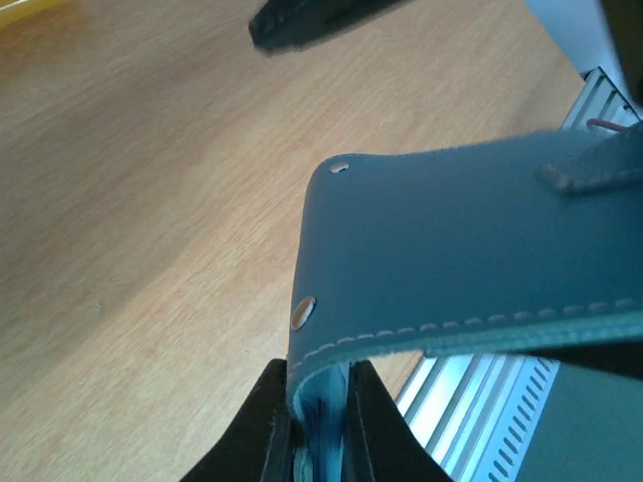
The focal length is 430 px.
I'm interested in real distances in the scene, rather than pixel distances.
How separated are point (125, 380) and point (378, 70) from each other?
34.6 centimetres

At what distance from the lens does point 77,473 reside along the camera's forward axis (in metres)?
0.232

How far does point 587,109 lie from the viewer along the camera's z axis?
0.581 metres

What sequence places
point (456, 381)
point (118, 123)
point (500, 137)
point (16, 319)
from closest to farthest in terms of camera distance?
point (16, 319), point (118, 123), point (456, 381), point (500, 137)

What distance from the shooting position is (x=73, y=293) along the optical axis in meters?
0.250

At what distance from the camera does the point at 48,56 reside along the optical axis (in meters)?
0.275

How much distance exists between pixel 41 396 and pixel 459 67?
48.5 centimetres

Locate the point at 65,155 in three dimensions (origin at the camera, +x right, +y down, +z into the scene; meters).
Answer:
(-0.163, -0.054, 0.266)

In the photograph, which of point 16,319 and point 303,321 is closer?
point 303,321

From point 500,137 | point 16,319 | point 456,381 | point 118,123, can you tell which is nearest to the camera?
point 16,319

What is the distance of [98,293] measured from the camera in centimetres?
25.6

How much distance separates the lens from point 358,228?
95 millimetres

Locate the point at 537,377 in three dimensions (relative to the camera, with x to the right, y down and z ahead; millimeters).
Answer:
(203, 128, 404)

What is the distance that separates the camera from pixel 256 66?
13.77 inches

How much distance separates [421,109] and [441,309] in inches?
15.79

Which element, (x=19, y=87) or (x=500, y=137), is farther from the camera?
(x=500, y=137)

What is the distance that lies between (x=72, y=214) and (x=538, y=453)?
0.421 m

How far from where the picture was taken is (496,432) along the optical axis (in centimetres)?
36.7

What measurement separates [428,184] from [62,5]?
0.315 meters

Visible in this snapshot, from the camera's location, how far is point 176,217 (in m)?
0.289

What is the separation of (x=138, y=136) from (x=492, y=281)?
0.282 metres

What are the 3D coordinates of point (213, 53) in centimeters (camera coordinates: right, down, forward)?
(-8.6, -15.0, 33.4)

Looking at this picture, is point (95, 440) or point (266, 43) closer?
point (266, 43)
